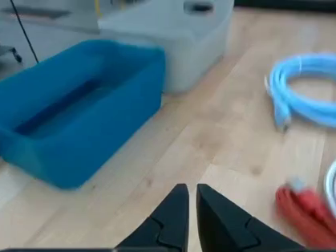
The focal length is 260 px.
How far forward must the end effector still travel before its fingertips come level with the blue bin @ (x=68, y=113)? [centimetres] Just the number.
22.7
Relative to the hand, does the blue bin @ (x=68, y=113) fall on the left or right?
left
